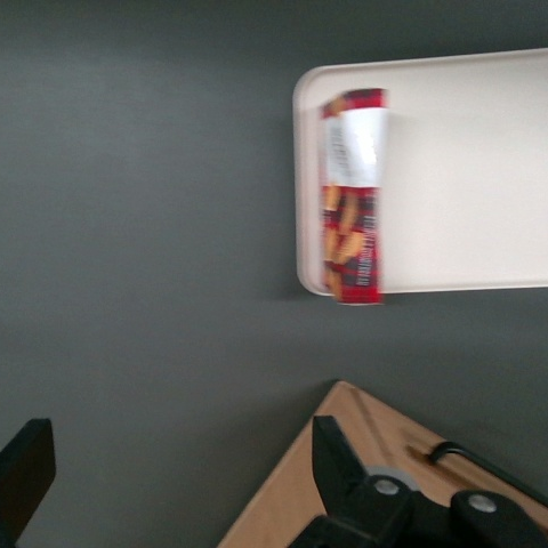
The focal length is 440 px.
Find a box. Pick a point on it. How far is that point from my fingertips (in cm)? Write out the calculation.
Where the fingertips would meet: pixel (179, 421), depth: about 16.3 cm
Box: pixel (353, 194), depth: about 44.4 cm
Ahead = object depth - fingertip depth = 44.4 - 16.3 = 28.1 cm
Right of the fingertips: about 15.4 cm
Down from the fingertips: about -13.8 cm
Total distance = sqrt(ahead^2 + right^2 + down^2) = sqrt(28.1^2 + 15.4^2 + (-13.8)^2) = 34.9 cm
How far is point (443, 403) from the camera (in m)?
0.57
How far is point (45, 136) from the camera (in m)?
0.54
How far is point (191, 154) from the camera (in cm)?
52.8
